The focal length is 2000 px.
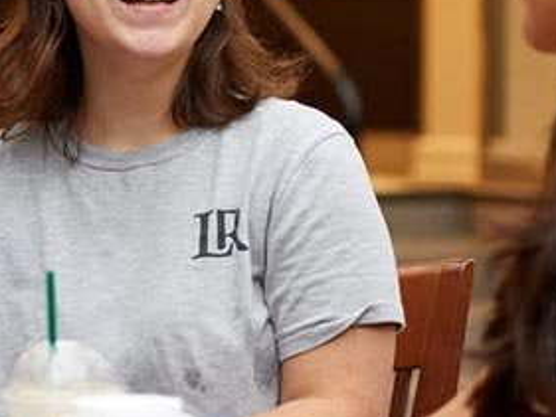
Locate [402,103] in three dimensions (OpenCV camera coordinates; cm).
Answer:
(70, -59, 1142)

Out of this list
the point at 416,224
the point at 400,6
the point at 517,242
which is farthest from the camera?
the point at 400,6

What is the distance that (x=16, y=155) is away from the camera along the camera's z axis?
2172mm

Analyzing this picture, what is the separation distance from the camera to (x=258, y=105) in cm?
217

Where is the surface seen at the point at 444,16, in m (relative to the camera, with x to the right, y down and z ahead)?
(0.81, -0.94, 9.92)

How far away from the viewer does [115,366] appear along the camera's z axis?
2060 mm

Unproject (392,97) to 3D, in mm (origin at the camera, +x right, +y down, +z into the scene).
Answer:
(646, -627, 11422)

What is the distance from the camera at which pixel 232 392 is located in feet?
6.78

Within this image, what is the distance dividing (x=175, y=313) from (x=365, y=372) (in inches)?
8.0

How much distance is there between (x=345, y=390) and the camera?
202 centimetres

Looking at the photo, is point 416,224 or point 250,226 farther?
point 416,224

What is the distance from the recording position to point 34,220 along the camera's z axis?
6.98 feet

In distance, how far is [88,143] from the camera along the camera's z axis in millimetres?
2167

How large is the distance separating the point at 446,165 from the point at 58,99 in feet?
25.6

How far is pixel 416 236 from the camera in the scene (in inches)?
320

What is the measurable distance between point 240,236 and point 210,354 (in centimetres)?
13

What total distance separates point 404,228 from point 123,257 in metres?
6.09

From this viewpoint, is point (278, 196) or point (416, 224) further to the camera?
point (416, 224)

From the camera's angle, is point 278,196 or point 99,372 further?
point 278,196

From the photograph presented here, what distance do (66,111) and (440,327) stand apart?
1.55ft

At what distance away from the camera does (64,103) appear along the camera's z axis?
220cm

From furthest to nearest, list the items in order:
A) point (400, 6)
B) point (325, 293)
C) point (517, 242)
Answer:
point (400, 6)
point (325, 293)
point (517, 242)

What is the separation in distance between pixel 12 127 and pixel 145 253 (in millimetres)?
230
